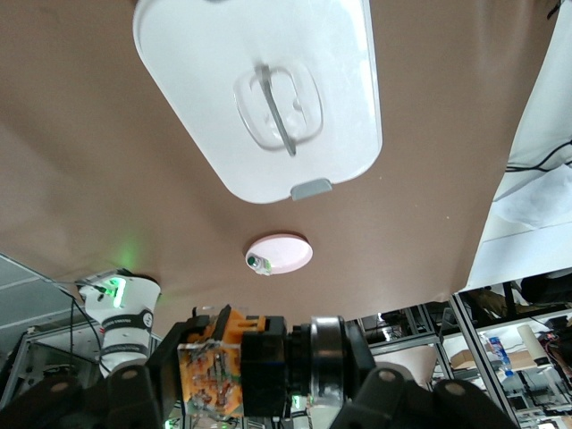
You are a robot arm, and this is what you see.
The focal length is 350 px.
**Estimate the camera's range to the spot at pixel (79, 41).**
about 471 mm

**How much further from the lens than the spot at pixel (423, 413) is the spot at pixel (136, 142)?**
about 513 mm

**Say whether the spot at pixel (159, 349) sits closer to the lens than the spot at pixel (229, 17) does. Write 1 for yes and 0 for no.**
1

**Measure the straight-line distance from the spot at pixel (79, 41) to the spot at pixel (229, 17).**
about 275 mm

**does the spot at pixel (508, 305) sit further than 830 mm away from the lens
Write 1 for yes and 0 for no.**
1

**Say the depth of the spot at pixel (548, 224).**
about 1060 mm

